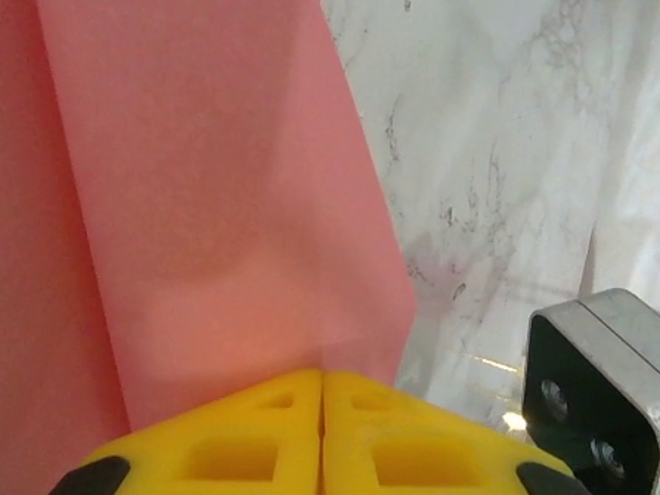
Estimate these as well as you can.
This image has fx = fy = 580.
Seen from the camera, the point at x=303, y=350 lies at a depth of 0.090 m.
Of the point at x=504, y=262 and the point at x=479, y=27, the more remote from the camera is the point at x=504, y=262.
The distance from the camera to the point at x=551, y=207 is 0.387 m.
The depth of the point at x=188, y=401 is 0.083 m.
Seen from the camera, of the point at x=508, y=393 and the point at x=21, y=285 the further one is the point at x=508, y=393.
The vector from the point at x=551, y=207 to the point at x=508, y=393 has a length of 0.126 m.
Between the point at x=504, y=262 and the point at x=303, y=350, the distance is 0.233 m.
